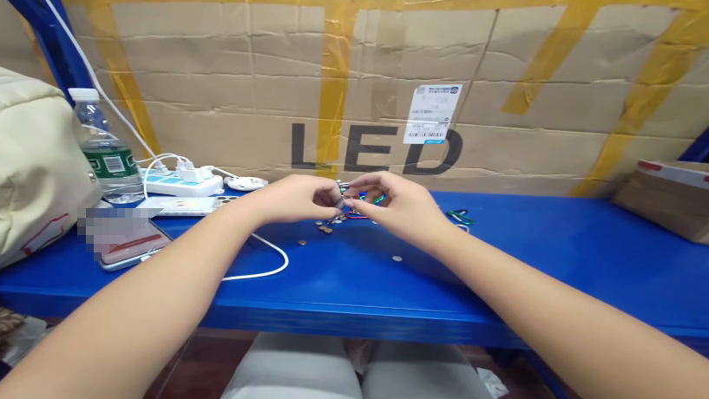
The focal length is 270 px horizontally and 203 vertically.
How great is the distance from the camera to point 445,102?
520 mm

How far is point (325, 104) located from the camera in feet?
1.648

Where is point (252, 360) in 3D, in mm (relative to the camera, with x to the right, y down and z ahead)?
(-163, 342, 404)

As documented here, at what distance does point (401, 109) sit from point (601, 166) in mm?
426

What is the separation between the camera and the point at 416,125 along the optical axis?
21.38 inches

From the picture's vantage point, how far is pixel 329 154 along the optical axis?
1.837 feet

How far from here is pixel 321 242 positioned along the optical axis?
356mm

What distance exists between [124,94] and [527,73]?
2.251 ft

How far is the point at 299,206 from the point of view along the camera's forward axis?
0.293 meters

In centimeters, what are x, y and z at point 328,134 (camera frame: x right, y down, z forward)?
(-5.3, -16.5, 53.7)

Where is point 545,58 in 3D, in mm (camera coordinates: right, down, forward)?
(284, -284, 491)

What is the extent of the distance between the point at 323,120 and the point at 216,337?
3.115ft

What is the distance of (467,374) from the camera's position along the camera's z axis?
460mm

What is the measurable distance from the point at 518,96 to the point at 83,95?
0.671 m

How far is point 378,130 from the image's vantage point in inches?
21.34

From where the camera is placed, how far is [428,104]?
1.704ft

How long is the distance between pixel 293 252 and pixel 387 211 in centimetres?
13.0

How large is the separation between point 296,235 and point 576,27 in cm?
55.9
